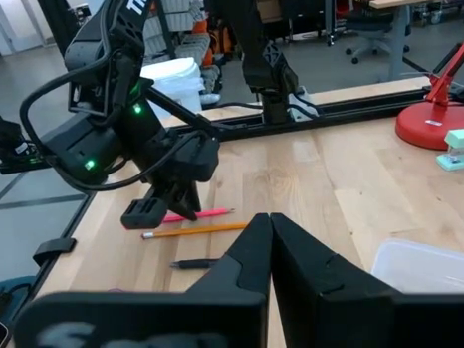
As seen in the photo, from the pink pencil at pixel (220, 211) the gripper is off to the right.
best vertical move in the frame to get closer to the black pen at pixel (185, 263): down
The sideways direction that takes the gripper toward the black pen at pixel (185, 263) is left.
